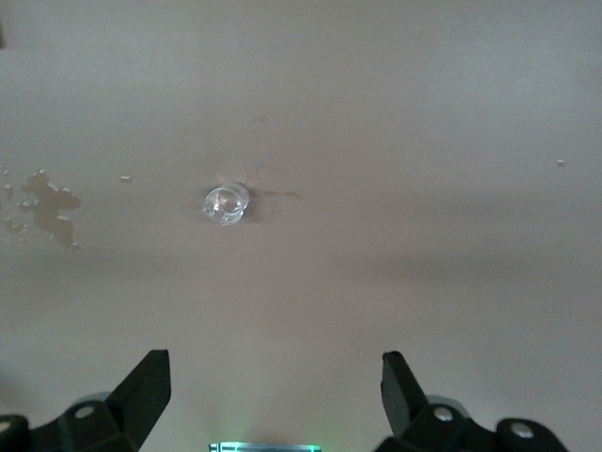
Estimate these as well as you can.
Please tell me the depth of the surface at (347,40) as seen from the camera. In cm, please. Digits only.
44.6
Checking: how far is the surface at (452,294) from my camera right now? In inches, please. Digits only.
21.5
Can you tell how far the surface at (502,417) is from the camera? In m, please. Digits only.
0.613
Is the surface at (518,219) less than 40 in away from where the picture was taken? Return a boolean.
True
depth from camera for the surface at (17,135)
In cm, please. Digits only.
48.6
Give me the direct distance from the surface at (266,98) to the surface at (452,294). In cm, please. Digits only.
38.9
